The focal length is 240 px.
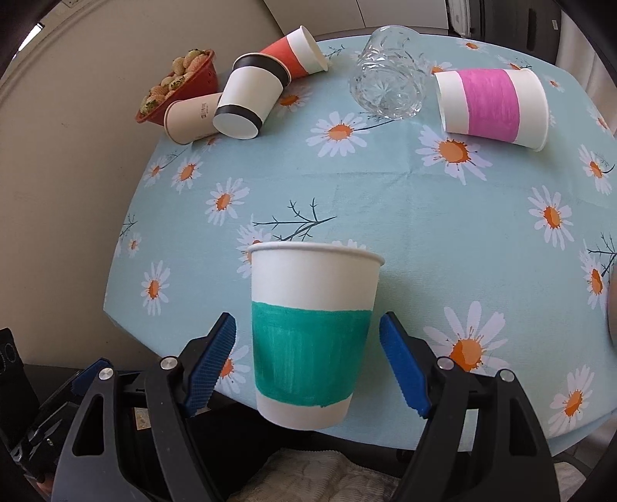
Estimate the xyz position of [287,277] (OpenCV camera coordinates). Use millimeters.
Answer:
(-8, 9, 100)

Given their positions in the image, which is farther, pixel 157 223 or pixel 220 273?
pixel 157 223

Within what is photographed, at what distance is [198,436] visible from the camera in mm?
236

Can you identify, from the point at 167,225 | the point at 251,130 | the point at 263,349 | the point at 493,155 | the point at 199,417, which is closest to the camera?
the point at 263,349

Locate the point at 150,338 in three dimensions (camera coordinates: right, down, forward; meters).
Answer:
(-0.181, 0.095, 0.221)

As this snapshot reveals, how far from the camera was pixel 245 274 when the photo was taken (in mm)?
194

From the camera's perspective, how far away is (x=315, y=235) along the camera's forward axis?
18.0 centimetres

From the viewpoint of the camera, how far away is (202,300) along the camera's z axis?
0.204 meters

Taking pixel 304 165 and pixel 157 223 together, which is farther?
pixel 157 223

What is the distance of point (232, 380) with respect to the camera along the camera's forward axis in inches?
6.70

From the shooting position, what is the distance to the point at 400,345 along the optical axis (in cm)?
9.0

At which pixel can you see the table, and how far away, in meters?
(405, 216), 0.158 meters

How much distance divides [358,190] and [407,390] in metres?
0.145

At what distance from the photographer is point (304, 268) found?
0.321ft

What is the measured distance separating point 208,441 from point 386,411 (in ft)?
0.882

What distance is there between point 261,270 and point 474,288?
134mm

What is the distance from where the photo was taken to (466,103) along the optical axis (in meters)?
0.115

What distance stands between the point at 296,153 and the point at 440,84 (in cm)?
14.6
